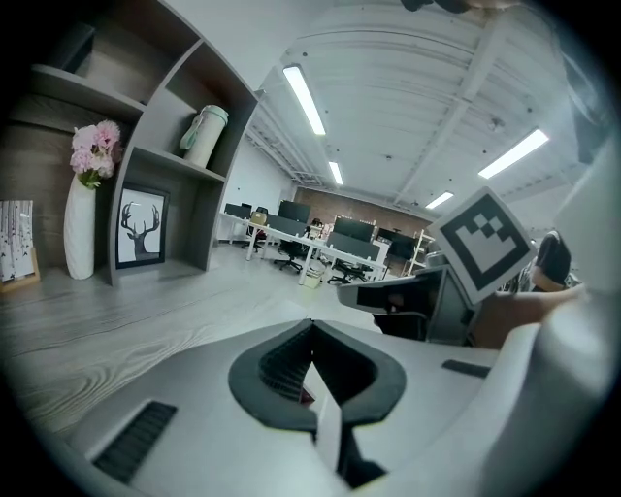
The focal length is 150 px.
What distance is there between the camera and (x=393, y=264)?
4357mm

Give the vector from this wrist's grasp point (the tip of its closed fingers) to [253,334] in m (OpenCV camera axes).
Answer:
(-0.041, -0.002, -0.032)

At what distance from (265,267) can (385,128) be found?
3233 millimetres

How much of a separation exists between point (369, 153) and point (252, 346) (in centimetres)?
354.2

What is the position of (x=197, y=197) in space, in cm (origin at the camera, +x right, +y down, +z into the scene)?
(-35.6, -16.5, 39.1)

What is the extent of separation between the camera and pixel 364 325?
5.473 ft

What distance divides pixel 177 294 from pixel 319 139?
3.237m

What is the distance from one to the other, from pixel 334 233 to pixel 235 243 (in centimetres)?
276.0

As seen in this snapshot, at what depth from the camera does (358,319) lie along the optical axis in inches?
70.44

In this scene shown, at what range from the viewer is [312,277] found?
8.029 ft

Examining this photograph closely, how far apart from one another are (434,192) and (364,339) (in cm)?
454.2

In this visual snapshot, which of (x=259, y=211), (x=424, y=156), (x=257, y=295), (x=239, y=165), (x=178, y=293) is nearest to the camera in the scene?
(x=178, y=293)

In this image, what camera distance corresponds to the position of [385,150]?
92.20 inches

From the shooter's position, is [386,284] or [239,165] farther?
[239,165]

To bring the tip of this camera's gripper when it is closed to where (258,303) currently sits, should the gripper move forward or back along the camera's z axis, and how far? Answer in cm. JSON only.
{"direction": "forward", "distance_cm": 22.0}

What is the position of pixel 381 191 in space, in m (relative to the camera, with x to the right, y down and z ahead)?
(2.315, -1.812, 4.177)

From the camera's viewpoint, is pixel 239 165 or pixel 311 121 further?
pixel 239 165

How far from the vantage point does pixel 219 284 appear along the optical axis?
1.136 ft

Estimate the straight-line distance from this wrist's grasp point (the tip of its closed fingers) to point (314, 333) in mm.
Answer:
17

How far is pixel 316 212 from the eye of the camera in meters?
4.955

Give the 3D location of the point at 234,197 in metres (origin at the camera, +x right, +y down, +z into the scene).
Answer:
(-1.814, -1.261, 3.258)

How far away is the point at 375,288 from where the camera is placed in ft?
0.413

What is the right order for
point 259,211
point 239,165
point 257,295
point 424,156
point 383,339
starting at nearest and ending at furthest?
point 383,339 < point 257,295 < point 424,156 < point 239,165 < point 259,211

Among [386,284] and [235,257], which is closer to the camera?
[386,284]

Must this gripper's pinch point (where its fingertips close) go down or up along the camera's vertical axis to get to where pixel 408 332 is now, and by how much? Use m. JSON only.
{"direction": "down", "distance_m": 0.019}

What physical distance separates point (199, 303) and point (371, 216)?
495.2 centimetres

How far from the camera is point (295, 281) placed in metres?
2.553
